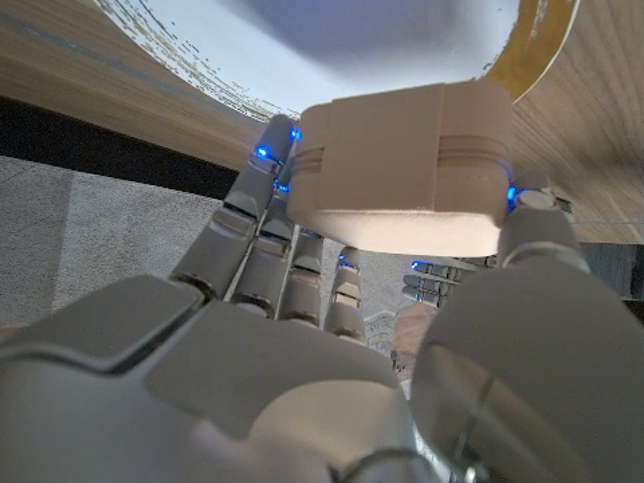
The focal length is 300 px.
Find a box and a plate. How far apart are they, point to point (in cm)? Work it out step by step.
Box: at (401, 167), depth: about 10.7 cm
Plate: at (544, 38), depth: about 15.0 cm
Gap in the image plane: about 10.6 cm
Depth gap = 15.0 - 10.7 = 4.3 cm
Total distance = sqrt(gap in the image plane^2 + depth gap^2) = sqrt(10.6^2 + 4.3^2) = 11.4 cm
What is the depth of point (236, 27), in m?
0.193
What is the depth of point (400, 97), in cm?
11.0
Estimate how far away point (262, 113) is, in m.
0.279
